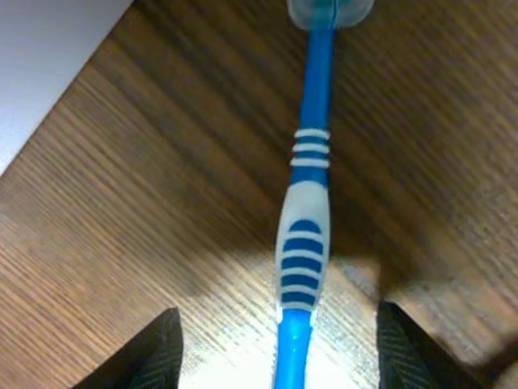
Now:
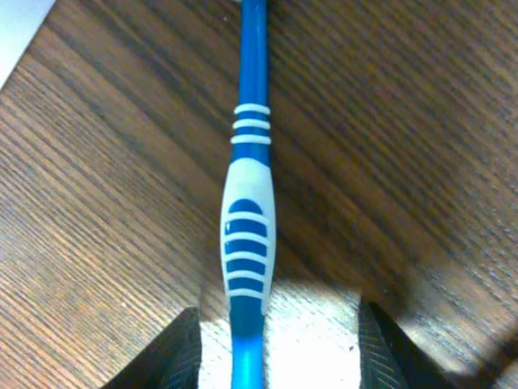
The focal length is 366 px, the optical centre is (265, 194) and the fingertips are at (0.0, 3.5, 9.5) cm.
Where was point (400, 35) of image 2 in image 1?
[453, 71]
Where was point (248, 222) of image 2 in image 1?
[307, 240]
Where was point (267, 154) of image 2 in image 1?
[326, 176]
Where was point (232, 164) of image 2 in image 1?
[292, 185]
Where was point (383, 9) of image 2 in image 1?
[439, 47]
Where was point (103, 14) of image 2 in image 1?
[171, 34]
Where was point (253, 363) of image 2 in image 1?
[298, 368]
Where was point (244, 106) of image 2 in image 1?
[305, 131]
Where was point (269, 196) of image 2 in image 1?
[326, 215]
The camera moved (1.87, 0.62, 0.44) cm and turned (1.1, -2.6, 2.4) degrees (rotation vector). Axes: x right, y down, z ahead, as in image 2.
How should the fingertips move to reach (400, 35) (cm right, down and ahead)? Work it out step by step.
Same point in image 1: (453, 71)
Lens distortion: small
Without the rotation = (453, 71) rotated by (-1.1, 2.6, -2.4) degrees = (468, 68)
Parallax in x = 468 − 400 = 68 px
Pixels from centre = 468 − 265 = 203 px
Depth = (focal length × move right − pixels from centre × move ahead) / parallax = (366 × 1.87 − 203 × 0.44) / 68 = (684.42 − 89.32) / 68 = 595.1 / 68 = 8.8 cm
Right of the camera = (x − centre x) × depth / focal length = (400 − 265) × 8.8 / 366 = 3.2 cm
Down from the camera = (y − centre y) × depth / focal length = (35 − 194) × 8.8 / 366 = -3.8 cm
Offset = (right, down, depth) − fingertips = (3.2, -3.8, 8.8) − (0.0, 3.5, 9.5) = (3.2, -7.3, -0.7) cm
If I closed now, would that point be between the fingertips? no
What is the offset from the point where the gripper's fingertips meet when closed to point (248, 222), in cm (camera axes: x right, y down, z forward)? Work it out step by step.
Same point in image 1: (307, 240)
Lens distortion: small
Without the rotation = (307, 240) rotated by (-1.1, 2.6, -2.4) degrees = (326, 245)
Parallax in x = 326 − 248 = 78 px
Pixels from centre = 326 − 265 = 61 px
Depth = (focal length × move right − pixels from centre × move ahead) / parallax = (366 × 1.87 − 61 × 0.44) / 78 = (684.42 − 26.84) / 78 = 657.58 / 78 = 8.4 cm
Right of the camera = (x − centre x) × depth / focal length = (248 − 265) × 8.4 / 366 = -0.4 cm
Down from the camera = (y − centre y) × depth / focal length = (222 − 194) × 8.4 / 366 = 0.6 cm
Offset = (right, down, depth) − fingertips = (-0.4, 0.6, 8.4) − (0.0, 3.5, 9.5) = (-0.4, -2.9, -1.1) cm
If I closed now, would that point be between the fingertips? no
